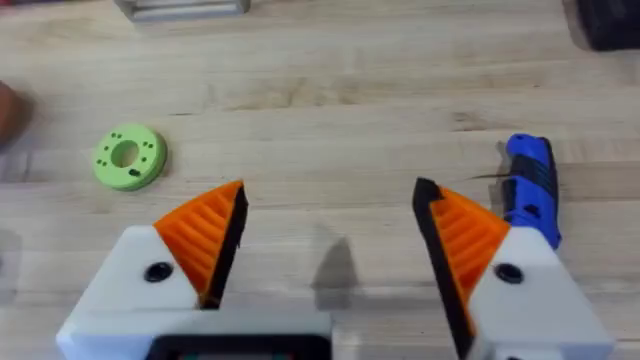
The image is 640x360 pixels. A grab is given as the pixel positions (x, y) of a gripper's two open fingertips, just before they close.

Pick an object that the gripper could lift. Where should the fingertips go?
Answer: [[106, 194], [131, 160]]

